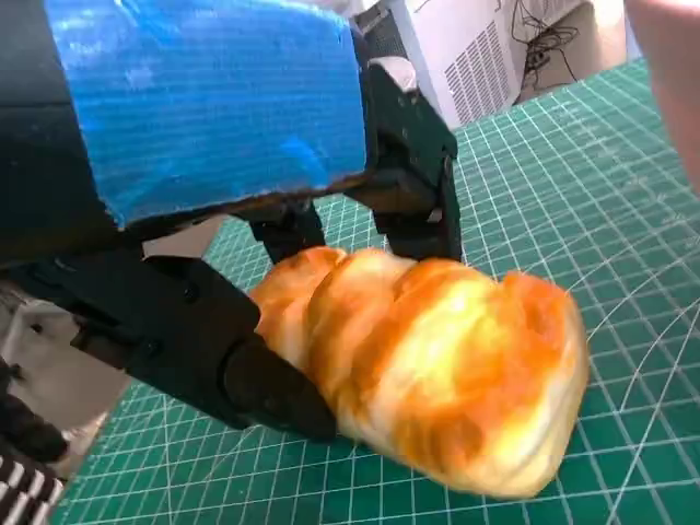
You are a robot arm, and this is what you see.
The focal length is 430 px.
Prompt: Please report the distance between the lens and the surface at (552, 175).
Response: around 0.216 m

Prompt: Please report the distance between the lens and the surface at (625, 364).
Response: around 0.126 m

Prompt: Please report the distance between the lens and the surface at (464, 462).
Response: around 0.095 m

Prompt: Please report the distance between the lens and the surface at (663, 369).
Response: around 0.120 m

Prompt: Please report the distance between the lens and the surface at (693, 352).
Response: around 0.120 m

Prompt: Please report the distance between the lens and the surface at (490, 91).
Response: around 1.735 m

